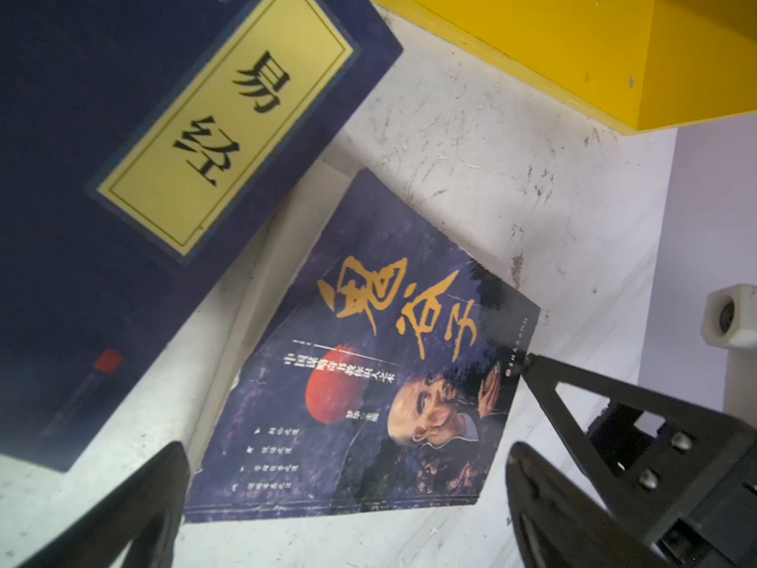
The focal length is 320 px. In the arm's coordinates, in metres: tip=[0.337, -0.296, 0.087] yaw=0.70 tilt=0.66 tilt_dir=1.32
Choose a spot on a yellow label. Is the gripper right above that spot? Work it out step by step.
Yellow label: pixel (225, 128)
Spot straight below the gripper: (284, 398)
Gap right in the image: about -0.020 m
Gap up in the image: about 0.098 m
Image right, in the arm's axes = (cos(yaw), sin(yaw)) = (cos(0.70), sin(0.70)) = (0.765, 0.644)
Image up, in the arm's axes = (-sin(yaw), cos(yaw)) = (-0.644, 0.765)
Move = gap right * image right + gap up * image up = -0.020 * (0.765, 0.644) + 0.098 * (-0.644, 0.765) = (-0.078, 0.062) m
New position = tip + move = (0.337, -0.296) + (-0.078, 0.062) = (0.259, -0.234) m
Length of the move = sqrt((-0.078)^2 + 0.062^2) = 0.100 m
Lined up (within 0.02 m)? 0.100 >= 0.02, so no
